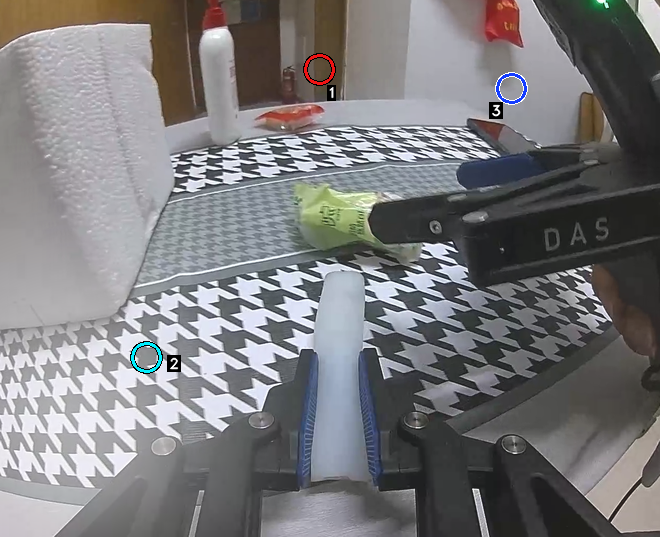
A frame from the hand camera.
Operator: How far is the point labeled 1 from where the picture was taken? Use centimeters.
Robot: Roughly 240.7 centimetres
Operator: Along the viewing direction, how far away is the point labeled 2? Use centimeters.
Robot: Roughly 14.2 centimetres
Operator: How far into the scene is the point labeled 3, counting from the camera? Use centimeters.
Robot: Roughly 129.4 centimetres
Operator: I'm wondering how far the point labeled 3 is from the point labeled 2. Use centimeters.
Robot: Roughly 184.6 centimetres
